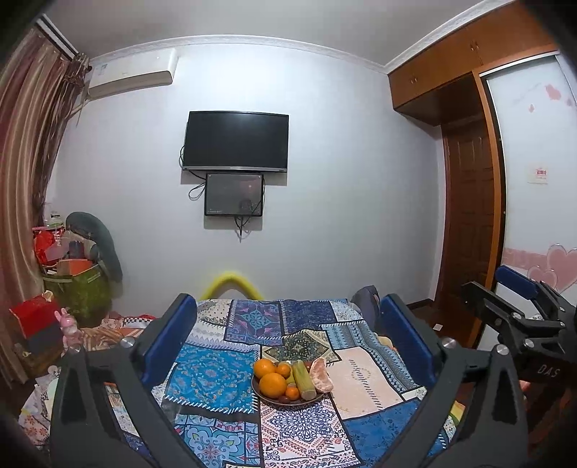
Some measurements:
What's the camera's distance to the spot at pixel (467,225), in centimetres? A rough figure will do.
I'd estimate 163 centimetres.

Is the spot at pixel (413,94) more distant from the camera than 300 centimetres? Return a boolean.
False

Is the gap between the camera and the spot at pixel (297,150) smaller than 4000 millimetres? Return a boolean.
True

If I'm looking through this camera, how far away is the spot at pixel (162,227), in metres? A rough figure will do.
That's 1.39 metres.

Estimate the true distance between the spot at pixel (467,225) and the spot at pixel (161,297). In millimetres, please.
Roughly 2755 millimetres in a straight line.

